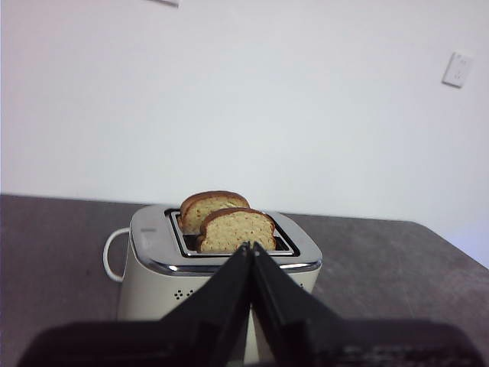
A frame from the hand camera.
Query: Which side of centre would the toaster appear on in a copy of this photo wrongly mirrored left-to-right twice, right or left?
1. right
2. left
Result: 2. left
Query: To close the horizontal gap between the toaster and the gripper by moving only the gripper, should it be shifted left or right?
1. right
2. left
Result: 2. left
